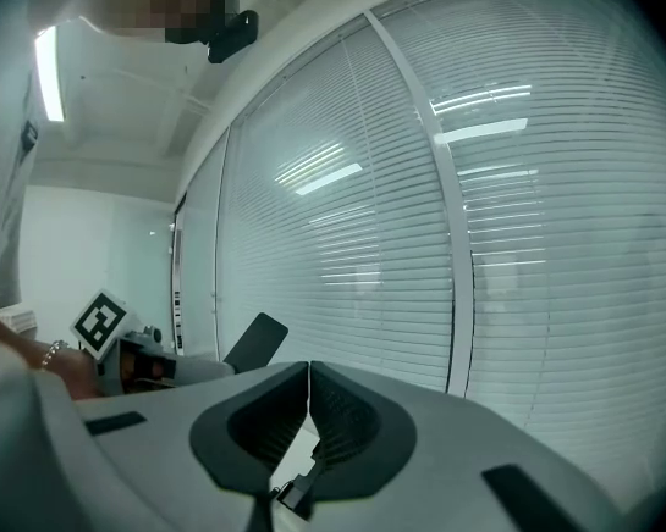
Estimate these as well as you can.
The estimated depth of the handset @ (257,338) from the camera is 0.21 m.
The z-distance from the camera to the spot at (225,270) is 0.86 m.
Taking depth into account, the handset @ (257,338) and the spot at (175,156) are 3.76 m apart.
The spot at (175,156) is at a depth of 2.22 m.
